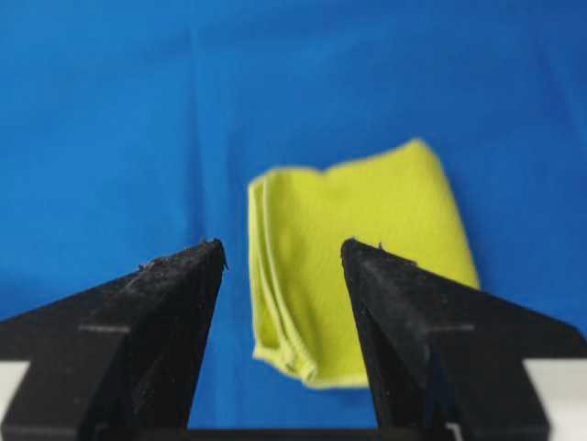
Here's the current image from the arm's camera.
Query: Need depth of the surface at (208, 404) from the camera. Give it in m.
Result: Maybe 0.359 meters.
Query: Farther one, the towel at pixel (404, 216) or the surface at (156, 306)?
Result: The towel at pixel (404, 216) is the more distant one.
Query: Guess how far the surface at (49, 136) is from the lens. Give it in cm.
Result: About 47.6 centimeters.
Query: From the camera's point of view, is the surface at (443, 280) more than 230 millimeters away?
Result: No
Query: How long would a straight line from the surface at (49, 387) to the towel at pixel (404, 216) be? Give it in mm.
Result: My estimate is 318 millimeters.
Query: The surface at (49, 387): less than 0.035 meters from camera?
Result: No
